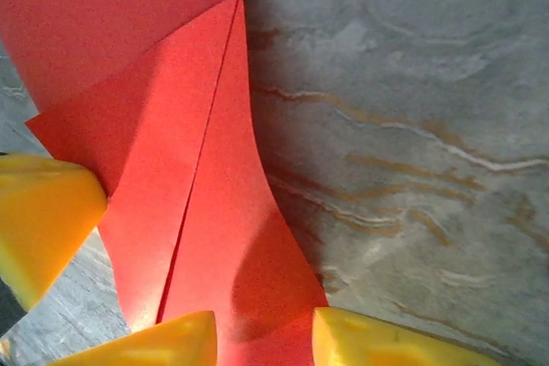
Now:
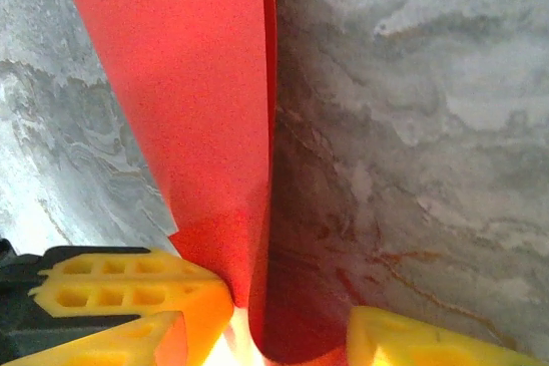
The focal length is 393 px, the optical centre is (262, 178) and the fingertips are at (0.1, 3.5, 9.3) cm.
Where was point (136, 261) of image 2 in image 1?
out of view
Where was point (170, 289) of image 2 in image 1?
[20, 178]
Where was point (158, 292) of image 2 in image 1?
[2, 180]
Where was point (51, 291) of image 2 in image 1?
out of view
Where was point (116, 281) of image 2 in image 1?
out of view
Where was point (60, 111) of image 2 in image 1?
out of view
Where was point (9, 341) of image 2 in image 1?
out of view
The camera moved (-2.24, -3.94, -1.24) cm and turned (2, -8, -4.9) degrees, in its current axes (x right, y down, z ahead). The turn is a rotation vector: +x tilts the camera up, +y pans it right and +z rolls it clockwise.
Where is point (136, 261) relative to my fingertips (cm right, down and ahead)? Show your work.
Match in image 1: out of view, so can't triangulate
Estimated depth ~ 14.9 cm
Right of the camera = (x - centre x) * depth / focal length = (136 - 262) * 14.9 / 393 = -4.8 cm
Down from the camera = (y - centre y) * depth / focal length = (261 - 178) * 14.9 / 393 = 3.1 cm
From the fingertips = (right, down, depth) - fingertips = (-4.8, 3.1, 14.9) - (0.1, 3.5, 9.3) = (-4.9, -0.4, 5.6) cm
Would the fingertips close on that exact spot? no
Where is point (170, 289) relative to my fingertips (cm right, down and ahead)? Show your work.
Match in image 1: (20, 178)
Lens distortion: small
With the camera's turn undone = (20, 178) rotated by (-2, 8, 4.9) degrees = (90, 174)
Disparity in y = 174 - 289 = -115 px
Pixels from centre = 174 - 178 = -4 px
Depth = (focal length * move down - pixels from centre * move ahead) / disparity = (393 * (-3.94) - (-4) * (-1.24)) / (-115) = (-1548.42 - 4.96) / (-115) = -1553.38 / (-115) = 13.5 cm
Right of the camera = (x - centre x) * depth / focal length = (170 - 262) * 13.5 / 393 = -3.2 cm
Down from the camera = (y - centre y) * depth / focal length = (289 - 178) * 13.5 / 393 = 3.8 cm
From the fingertips = (right, down, depth) - fingertips = (-3.2, 3.8, 13.5) - (0.1, 3.5, 9.3) = (-3.3, 0.3, 4.2) cm
Would the fingertips close on that exact spot? no
